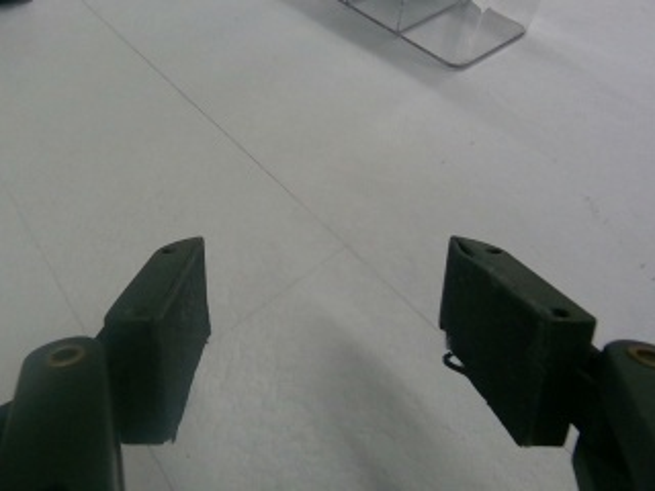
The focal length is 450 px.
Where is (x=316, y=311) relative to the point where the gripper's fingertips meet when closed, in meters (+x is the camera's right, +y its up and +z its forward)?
(-0.002, -0.016, 0.040)

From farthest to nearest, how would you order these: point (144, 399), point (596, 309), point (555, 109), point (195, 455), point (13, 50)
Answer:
point (13, 50), point (555, 109), point (596, 309), point (195, 455), point (144, 399)

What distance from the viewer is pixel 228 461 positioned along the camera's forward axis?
0.13 metres

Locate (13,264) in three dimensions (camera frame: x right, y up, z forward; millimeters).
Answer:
(-120, -7, 159)

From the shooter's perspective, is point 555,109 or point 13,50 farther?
point 13,50

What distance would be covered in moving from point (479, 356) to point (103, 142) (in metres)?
0.18

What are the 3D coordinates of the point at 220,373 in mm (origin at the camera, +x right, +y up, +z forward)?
(-35, -41, 140)

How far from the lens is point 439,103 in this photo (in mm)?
217

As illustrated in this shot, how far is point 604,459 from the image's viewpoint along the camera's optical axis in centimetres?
6.6

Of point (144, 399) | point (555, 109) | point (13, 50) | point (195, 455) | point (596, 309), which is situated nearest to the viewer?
point (144, 399)

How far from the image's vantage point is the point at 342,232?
17.3 cm

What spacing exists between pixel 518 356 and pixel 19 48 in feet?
0.97

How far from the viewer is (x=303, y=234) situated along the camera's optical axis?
6.74 inches

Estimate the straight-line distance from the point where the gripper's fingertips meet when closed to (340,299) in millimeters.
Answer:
46

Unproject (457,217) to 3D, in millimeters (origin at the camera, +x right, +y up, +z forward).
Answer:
(50, 11, 178)

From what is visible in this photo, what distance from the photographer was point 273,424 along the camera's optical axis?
13.2cm

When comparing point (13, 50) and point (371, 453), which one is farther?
point (13, 50)

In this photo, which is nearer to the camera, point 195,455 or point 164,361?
point 164,361

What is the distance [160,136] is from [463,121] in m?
0.14

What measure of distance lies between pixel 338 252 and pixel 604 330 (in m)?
0.09

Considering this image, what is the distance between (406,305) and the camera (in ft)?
0.51

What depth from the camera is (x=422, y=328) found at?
15.1 centimetres

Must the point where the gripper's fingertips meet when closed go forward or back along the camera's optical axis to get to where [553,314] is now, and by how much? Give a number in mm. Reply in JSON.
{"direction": "back", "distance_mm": 40}

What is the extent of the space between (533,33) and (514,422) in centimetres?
23.8

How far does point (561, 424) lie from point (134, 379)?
0.07m

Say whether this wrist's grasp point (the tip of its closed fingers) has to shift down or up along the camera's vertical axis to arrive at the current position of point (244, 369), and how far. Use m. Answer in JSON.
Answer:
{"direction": "down", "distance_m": 0.033}

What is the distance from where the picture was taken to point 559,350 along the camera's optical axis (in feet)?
0.24
